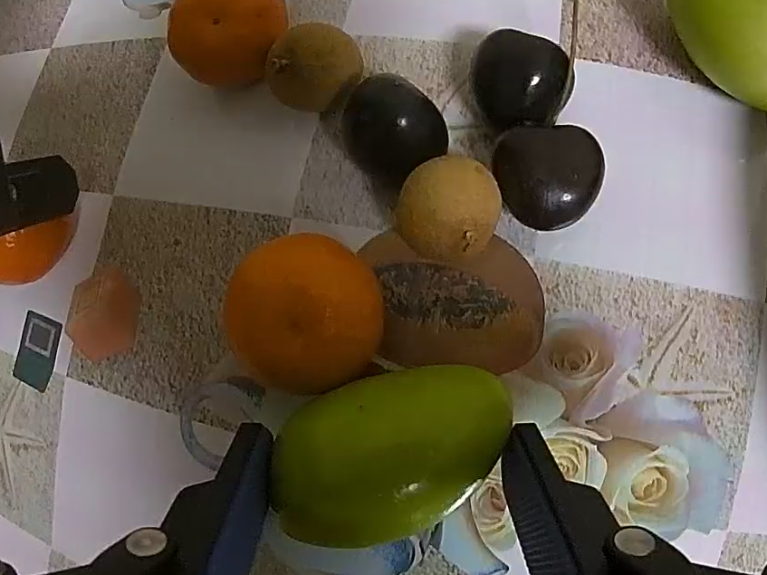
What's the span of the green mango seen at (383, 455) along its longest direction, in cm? 5.1 cm
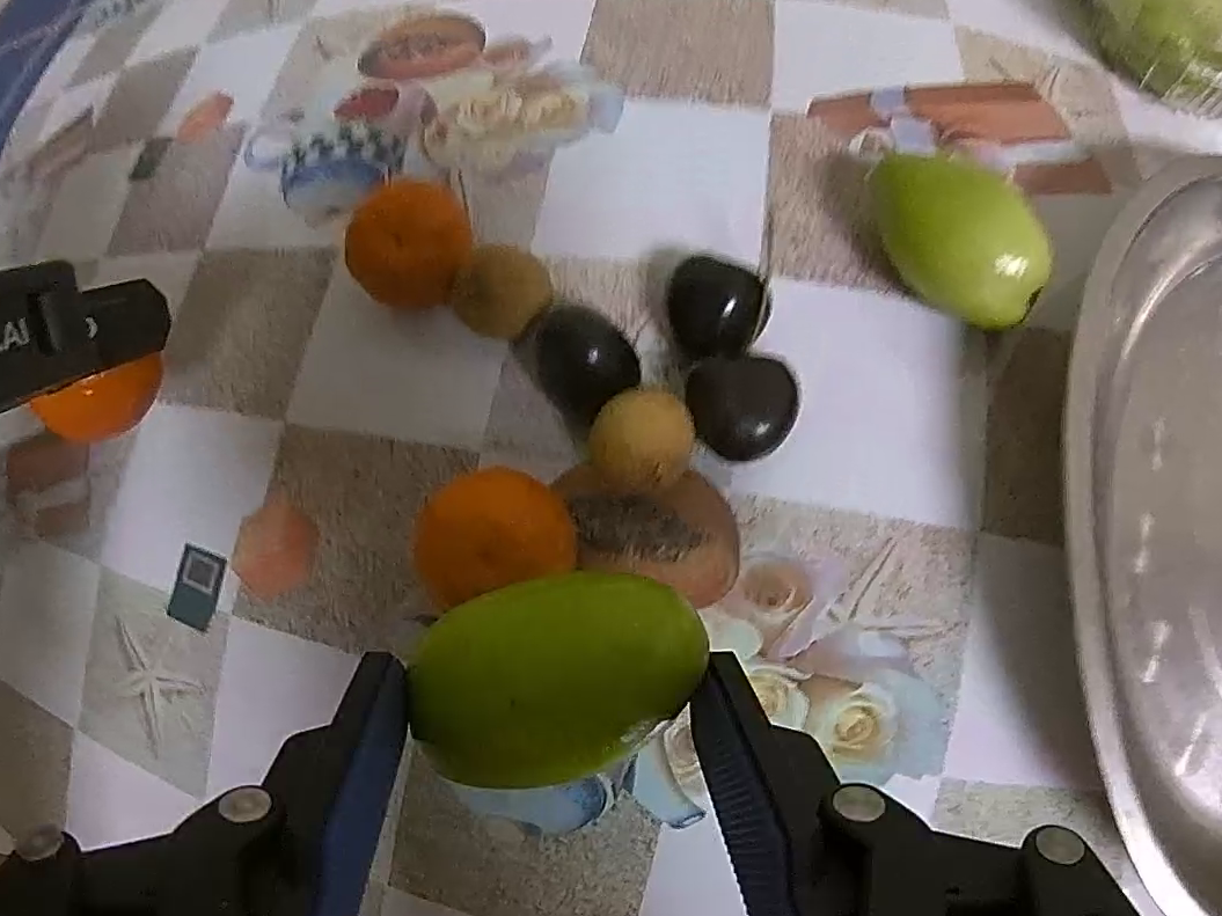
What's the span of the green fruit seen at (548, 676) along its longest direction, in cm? 4.9 cm
